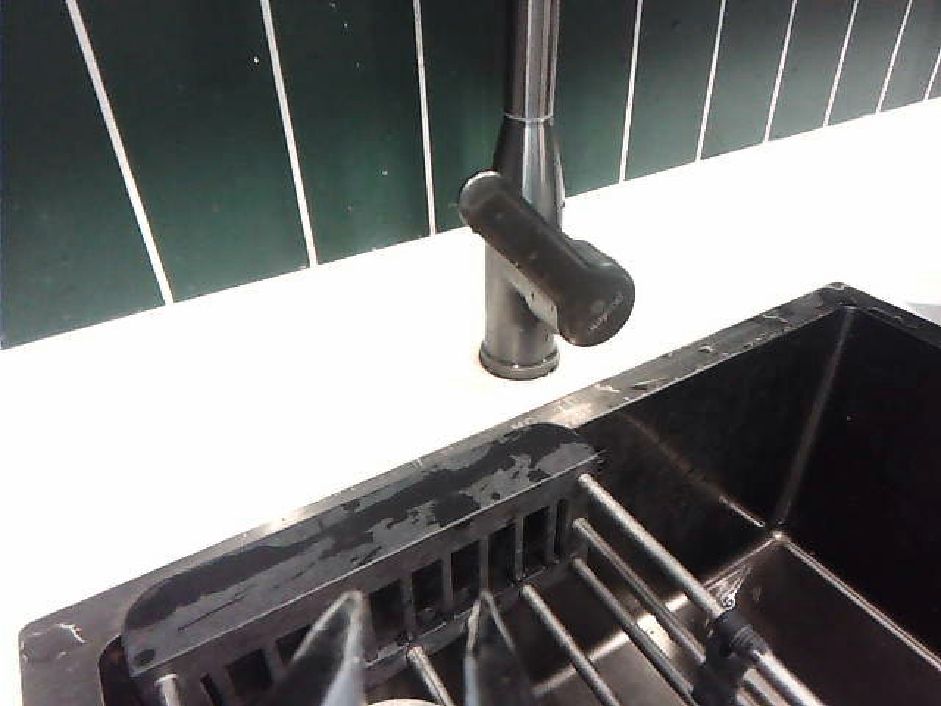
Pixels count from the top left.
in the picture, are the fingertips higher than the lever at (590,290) No.
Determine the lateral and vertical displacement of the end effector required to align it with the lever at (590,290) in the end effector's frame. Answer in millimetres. Right: 54 millimetres, down: 38 millimetres.
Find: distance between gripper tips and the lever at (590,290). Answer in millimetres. About 217 millimetres.
